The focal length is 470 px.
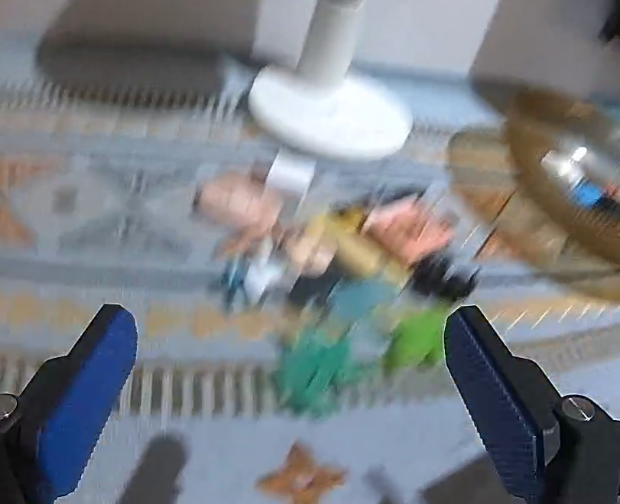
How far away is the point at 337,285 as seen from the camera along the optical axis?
10.96 inches

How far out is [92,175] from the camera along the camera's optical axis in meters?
0.314

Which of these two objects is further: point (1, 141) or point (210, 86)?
point (210, 86)

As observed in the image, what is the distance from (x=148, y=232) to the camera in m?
0.295

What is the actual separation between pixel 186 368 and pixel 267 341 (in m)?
0.049

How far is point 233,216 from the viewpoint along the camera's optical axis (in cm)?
31.4

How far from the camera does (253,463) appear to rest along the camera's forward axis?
214mm

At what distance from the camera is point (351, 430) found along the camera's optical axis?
238 mm

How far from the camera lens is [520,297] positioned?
1.101ft

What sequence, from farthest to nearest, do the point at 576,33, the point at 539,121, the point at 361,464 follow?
1. the point at 576,33
2. the point at 539,121
3. the point at 361,464

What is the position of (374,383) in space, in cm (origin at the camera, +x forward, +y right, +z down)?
(26.1, 3.7, 7.6)

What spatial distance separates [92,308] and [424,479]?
0.672ft

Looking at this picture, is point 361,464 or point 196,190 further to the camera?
point 196,190

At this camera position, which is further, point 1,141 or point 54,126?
point 54,126

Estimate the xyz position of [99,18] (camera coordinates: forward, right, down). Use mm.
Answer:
(414, -222, -240)

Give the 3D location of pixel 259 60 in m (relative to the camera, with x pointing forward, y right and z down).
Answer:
(0.484, -0.055, -0.209)

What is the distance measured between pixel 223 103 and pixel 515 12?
0.373 metres

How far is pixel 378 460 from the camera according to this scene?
0.229 m

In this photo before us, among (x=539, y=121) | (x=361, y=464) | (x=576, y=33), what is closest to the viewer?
(x=361, y=464)

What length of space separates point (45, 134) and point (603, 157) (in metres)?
0.608

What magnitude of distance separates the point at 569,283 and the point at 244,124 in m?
0.319

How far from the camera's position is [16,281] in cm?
24.1

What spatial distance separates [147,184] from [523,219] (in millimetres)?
330
